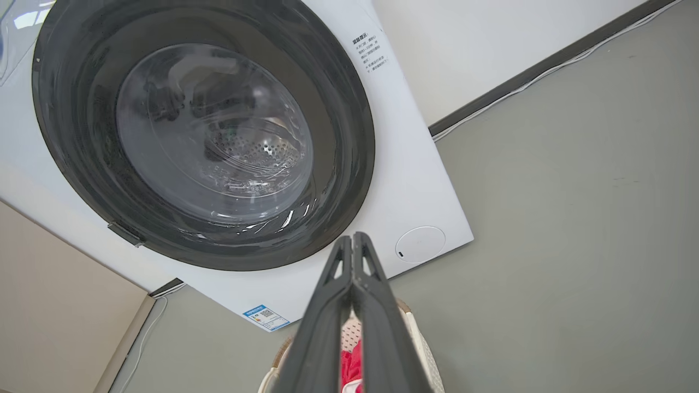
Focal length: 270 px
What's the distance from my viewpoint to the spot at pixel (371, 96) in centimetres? 40.9
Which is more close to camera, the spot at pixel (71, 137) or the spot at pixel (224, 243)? spot at pixel (71, 137)
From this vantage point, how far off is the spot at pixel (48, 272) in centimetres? 116.0
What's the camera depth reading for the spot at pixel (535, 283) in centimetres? 49.7
